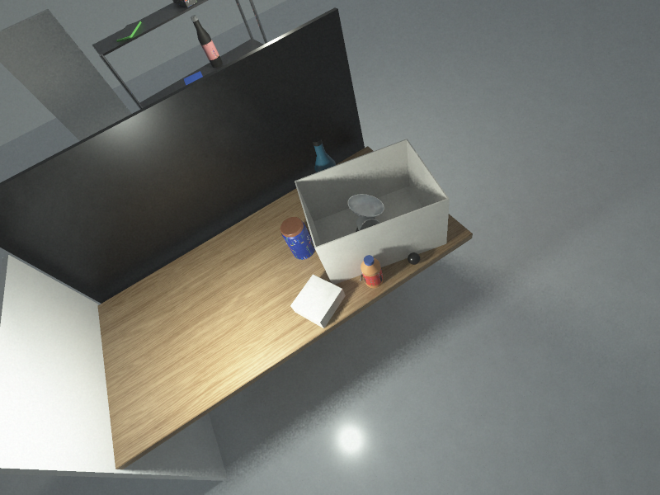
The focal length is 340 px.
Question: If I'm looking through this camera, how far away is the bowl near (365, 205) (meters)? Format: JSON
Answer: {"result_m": 1.149}

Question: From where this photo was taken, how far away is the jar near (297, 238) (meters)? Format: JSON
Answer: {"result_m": 1.115}

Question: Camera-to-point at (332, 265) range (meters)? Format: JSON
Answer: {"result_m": 1.045}

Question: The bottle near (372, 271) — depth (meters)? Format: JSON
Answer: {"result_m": 1.017}

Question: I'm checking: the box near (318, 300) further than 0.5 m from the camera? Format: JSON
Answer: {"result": true}

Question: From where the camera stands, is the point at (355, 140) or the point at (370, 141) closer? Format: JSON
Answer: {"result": "point at (355, 140)"}

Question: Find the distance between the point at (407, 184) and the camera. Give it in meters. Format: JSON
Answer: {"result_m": 1.289}

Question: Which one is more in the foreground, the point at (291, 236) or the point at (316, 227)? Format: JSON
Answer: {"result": "point at (291, 236)"}

